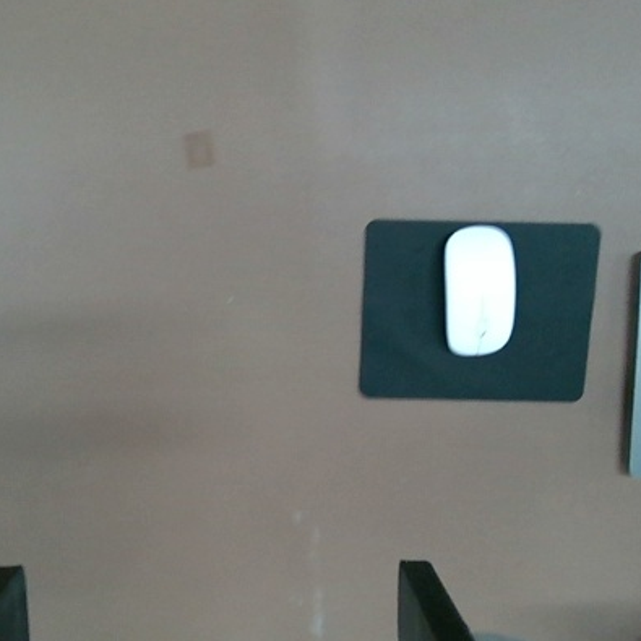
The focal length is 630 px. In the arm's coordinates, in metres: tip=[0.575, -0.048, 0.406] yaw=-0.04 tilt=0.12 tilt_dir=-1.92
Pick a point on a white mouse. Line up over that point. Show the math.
White mouse: pixel (479, 252)
Going straight down, the gripper lands at: (259, 316)
Gap right in the picture ≈ 0.191 m
Gap up in the picture ≈ 0.055 m
Picture right, in the arm's axes = (cos(yaw), sin(yaw)) = (cos(-0.04), sin(-0.04)) = (0.999, -0.040)
Picture up, in the arm's axes = (-sin(yaw), cos(yaw)) = (0.040, 0.999)
Move = gap right × picture right + gap up × picture up = 0.191 × (0.999, -0.040) + 0.055 × (0.040, 0.999) = (0.193, 0.047) m
Goal = tip + move = (0.575, -0.048) + (0.193, 0.047) = (0.768, -0.001) m
Distance to move = √(0.193² + 0.047²) = 0.199 m
Lined up before the move (within 0.02 m)? 0.199 ≥ 0.02, so no
